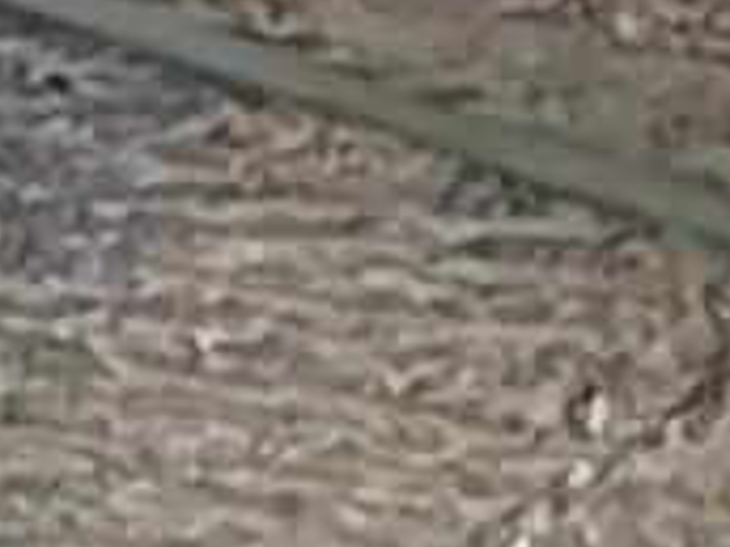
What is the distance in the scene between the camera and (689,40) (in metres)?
0.61

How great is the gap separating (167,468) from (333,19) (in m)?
0.12

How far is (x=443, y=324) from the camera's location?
0.59 m

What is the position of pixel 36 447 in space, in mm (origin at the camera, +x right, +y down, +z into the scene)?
(-79, 42, 585)

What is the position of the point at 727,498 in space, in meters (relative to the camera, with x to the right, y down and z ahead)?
(0.085, 0.053, 0.583)

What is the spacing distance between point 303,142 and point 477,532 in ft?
0.34

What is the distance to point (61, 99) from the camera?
0.61 meters

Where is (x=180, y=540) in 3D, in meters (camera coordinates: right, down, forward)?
(-0.044, 0.063, 0.579)

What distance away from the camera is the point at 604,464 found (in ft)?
1.92

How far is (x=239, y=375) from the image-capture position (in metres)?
0.59

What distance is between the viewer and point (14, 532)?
1.900ft

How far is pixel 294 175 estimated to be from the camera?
1.980ft

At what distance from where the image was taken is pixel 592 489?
1.915 ft

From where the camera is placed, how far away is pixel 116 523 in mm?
580
